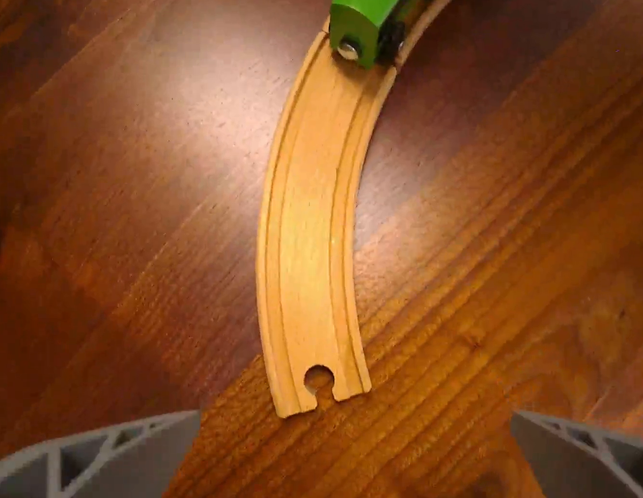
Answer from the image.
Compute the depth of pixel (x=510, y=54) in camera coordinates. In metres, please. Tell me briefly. In camera coordinates, pixel (x=510, y=54) has a depth of 0.224 metres.
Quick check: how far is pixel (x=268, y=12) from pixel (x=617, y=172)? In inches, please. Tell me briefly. In the real scene, pixel (x=268, y=12) and pixel (x=617, y=172) are separated by 7.3 inches, point to point.
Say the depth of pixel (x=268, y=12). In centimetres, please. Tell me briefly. Pixel (x=268, y=12) sits 22.8 centimetres from the camera.
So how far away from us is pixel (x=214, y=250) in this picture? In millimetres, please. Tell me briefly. From the lens, pixel (x=214, y=250) is about 207 millimetres away.
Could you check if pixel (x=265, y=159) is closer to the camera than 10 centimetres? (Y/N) N
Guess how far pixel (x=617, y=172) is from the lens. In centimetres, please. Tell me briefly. Pixel (x=617, y=172) lies at roughly 21.3 centimetres from the camera.
